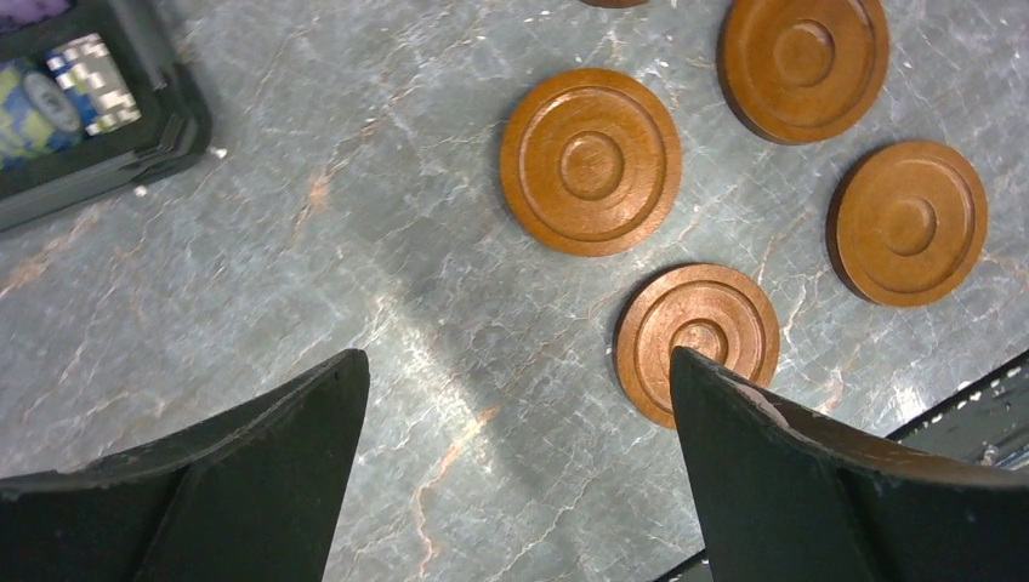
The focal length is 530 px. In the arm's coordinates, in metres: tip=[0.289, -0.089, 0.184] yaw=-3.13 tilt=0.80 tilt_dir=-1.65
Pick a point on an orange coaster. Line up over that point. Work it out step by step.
Orange coaster: at (591, 154)
Going straight down, the gripper lands at: (491, 298)
Offset right in the picture ≈ 0.060 m
Offset up in the picture ≈ 0.086 m
Picture right, in the arm's axes = (cos(yaw), sin(yaw)) = (cos(-3.13), sin(-3.13)) = (-1.000, -0.012)
Picture up, in the arm's axes = (-sin(yaw), cos(yaw)) = (0.012, -1.000)
Move = offset right × picture right + offset up × picture up = 0.060 × (-1.000, -0.012) + 0.086 × (0.012, -1.000) = (-0.059, -0.087) m
Target = tip + move = (0.289, -0.089) + (-0.059, -0.087) = (0.230, -0.176) m
Distance to move = √((-0.059)² + (-0.087)²) = 0.105 m
Lined up before moving (within 0.02 m)? 0.105 ≥ 0.02, so no
